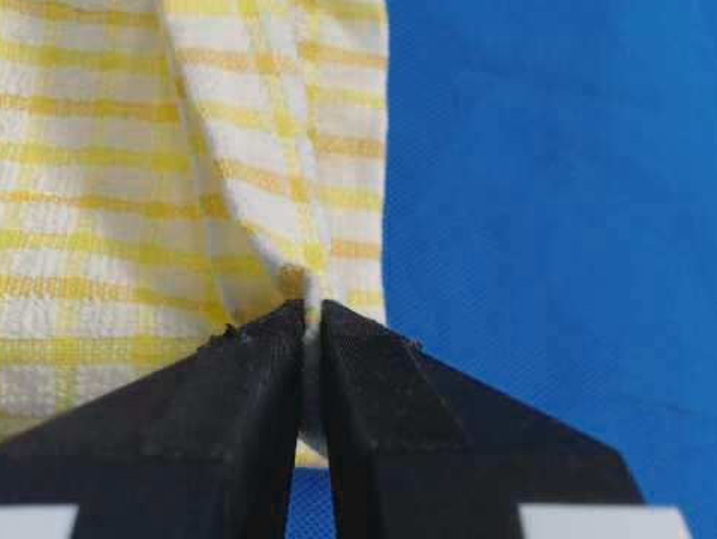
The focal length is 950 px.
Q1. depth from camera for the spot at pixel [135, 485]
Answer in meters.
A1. About 0.084 meters

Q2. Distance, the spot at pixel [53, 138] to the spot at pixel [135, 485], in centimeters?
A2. About 13.3 centimeters

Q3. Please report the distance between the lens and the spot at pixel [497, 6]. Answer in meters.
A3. About 0.283 meters

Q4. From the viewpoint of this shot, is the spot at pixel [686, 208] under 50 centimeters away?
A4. Yes

